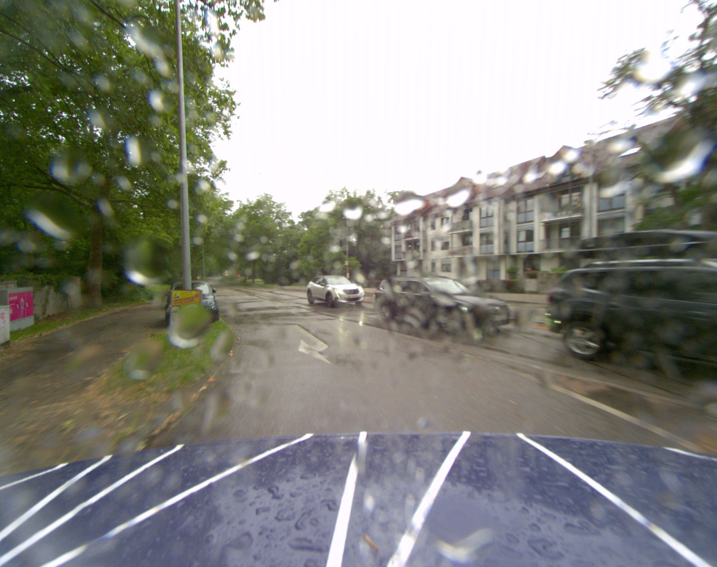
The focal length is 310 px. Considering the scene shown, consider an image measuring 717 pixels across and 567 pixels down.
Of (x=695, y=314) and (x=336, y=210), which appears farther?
(x=336, y=210)

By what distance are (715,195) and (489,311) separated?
14184mm

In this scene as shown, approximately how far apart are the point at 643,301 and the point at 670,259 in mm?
757

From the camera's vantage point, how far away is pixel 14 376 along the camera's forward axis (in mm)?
5721

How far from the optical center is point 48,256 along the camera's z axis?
26.4m

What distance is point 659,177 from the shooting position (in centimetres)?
1702

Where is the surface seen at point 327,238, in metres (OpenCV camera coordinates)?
(-5.58, -8.23, 56.14)

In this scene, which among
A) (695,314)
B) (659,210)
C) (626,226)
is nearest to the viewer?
(695,314)

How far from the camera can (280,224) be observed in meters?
64.9

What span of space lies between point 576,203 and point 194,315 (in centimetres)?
3300

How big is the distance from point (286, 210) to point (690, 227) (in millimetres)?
61848

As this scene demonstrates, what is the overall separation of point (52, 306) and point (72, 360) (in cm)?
1401

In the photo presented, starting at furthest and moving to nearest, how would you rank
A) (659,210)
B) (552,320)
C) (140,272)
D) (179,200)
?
(140,272) → (659,210) → (179,200) → (552,320)

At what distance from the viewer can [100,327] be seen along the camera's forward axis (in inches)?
473

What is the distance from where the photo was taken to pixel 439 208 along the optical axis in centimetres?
3908

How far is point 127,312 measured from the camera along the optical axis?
18.4 meters

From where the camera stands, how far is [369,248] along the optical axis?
4995cm

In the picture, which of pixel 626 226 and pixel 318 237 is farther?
pixel 318 237

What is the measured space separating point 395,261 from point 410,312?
4509cm

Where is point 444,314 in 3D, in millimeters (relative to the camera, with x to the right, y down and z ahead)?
(2256, 808, 7947)

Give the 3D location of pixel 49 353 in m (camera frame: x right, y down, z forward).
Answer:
(-7.51, 1.70, 7.60)

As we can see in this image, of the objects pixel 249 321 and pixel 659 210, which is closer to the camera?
pixel 249 321

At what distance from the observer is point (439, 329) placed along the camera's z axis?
791 centimetres
